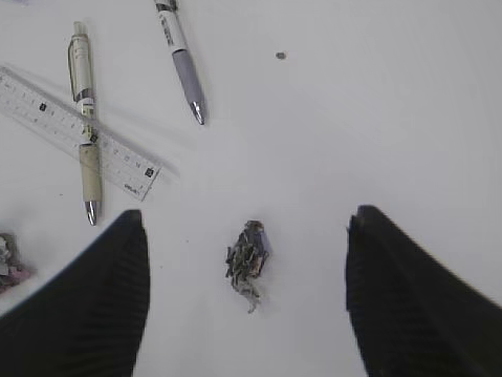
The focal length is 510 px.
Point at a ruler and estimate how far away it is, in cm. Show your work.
Position in the image: (22, 102)
Opposite edges: (60, 147), (80, 115)
Span in pixels = sqrt((80 - 60)**2 + (147 - 115)**2) = 38 px
Physical span ~ 2.7 cm
Depth = focal length * physical span / span in pixels = 510 * 2.7 / 38 = 36.2 cm
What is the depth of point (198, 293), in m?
0.335
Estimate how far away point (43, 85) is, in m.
0.385
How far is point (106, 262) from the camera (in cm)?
9.2
